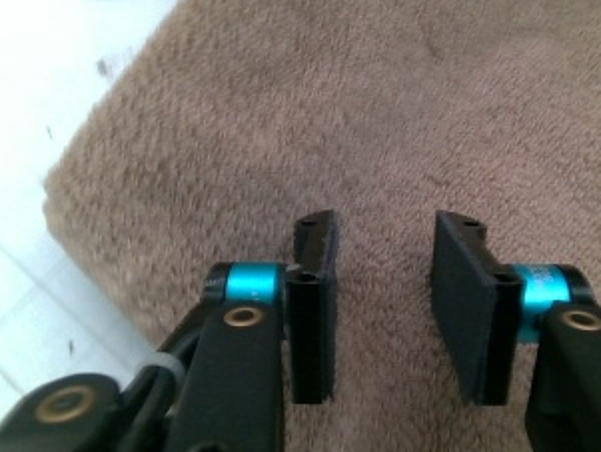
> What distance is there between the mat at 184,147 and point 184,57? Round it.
3 cm
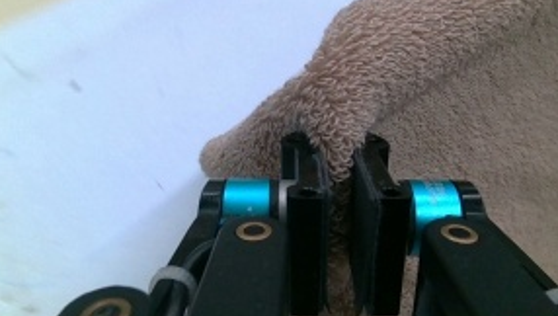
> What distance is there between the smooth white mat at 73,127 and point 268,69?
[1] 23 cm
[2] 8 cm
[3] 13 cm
3
